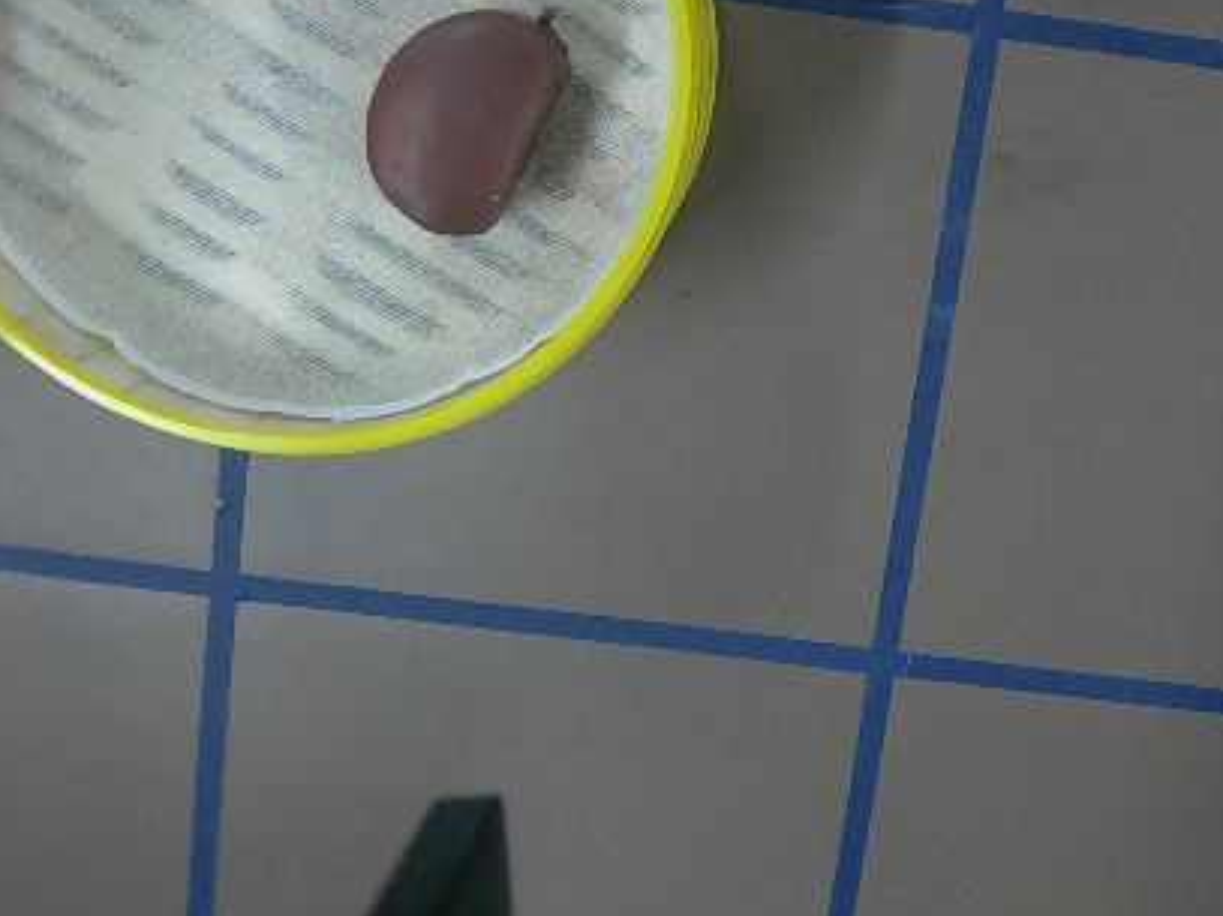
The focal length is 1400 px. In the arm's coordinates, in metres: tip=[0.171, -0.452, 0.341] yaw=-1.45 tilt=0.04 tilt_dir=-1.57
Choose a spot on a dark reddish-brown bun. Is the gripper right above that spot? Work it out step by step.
Dark reddish-brown bun: pixel (464, 121)
Going straight down, the gripper lands at: (817, 354)
Gap right in the image ≈ -0.098 m
Gap up in the image ≈ 0.084 m
Image right, in the arm's axes = (cos(yaw), sin(yaw)) = (cos(-1.45), sin(-1.45)) = (0.121, -0.993)
Image up, in the arm's axes = (-sin(yaw), cos(yaw)) = (0.993, 0.121)
Move = gap right · image right + gap up · image up = -0.098 · (0.121, -0.993) + 0.084 · (0.993, 0.121) = (0.072, 0.107) m
Target = tip + move = (0.171, -0.452) + (0.072, 0.107) = (0.243, -0.345) m
Length of the move = √(0.072² + 0.107²) = 0.129 m
Lined up (within 0.02 m)? 0.129 ≥ 0.02, so no
